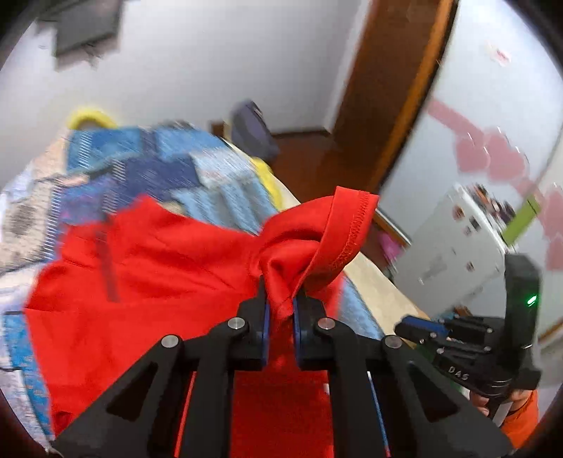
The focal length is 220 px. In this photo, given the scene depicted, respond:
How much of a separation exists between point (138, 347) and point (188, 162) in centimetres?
41.0

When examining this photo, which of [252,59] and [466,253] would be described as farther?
[252,59]

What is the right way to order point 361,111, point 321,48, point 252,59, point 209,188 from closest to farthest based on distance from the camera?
point 209,188, point 252,59, point 321,48, point 361,111

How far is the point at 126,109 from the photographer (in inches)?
36.19

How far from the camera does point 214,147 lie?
525 millimetres

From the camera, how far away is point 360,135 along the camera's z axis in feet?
5.948

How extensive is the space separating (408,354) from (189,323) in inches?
9.02

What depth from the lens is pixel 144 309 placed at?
220 millimetres

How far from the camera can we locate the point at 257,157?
143.1 centimetres

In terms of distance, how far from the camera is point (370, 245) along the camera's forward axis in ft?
3.887

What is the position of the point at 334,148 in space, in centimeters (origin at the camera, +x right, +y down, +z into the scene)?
(52.3, -78.7, 200.7)

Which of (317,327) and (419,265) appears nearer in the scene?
(317,327)

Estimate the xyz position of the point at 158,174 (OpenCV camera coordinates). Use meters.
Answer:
(-0.270, -0.114, 0.407)

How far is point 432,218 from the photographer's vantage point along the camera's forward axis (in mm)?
743

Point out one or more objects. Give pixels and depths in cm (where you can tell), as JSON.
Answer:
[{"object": "stitched hem", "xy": [352, 228], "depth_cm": 10.1}, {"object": "red garment", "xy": [147, 268], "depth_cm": 25.2}, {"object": "white cabinet", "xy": [454, 243], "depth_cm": 64.4}, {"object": "orange sleeve", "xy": [520, 418]}, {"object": "patchwork quilt", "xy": [168, 166], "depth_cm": 44.0}]

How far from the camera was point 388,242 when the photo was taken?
118.2 centimetres

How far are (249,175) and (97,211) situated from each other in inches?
13.04

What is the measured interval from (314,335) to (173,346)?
52 millimetres
